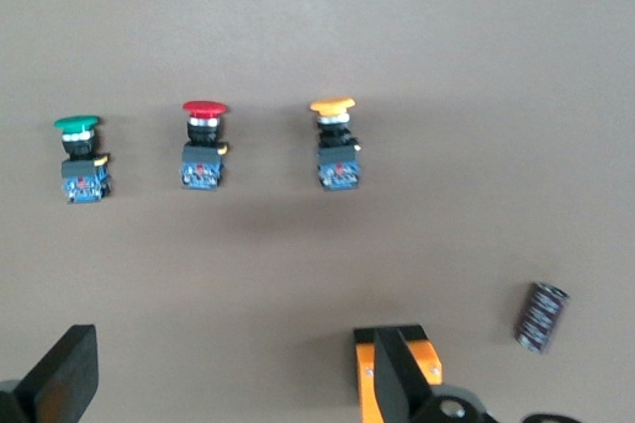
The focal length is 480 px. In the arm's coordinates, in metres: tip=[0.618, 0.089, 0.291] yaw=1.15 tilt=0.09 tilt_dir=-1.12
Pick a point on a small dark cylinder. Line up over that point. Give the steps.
Small dark cylinder: at (544, 306)
Where the gripper would land: (274, 172)
Offset right in the image ≈ 0.259 m
Offset up in the image ≈ -0.130 m
Image right, in the arm's axes = (cos(yaw), sin(yaw)) = (cos(1.15), sin(1.15)) = (0.408, 0.913)
Image up, in the arm's axes = (-sin(yaw), cos(yaw)) = (-0.913, 0.408)
Move = offset right × image right + offset up × image up = 0.259 × (0.408, 0.913) + (-0.130) × (-0.913, 0.408) = (0.224, 0.183) m
Goal = tip + move = (0.618, 0.089) + (0.224, 0.183) = (0.842, 0.272) m
Length of the move = √(0.224² + 0.183²) = 0.289 m
Already lined up (within 0.02 m)? 0.289 ≥ 0.02, so no
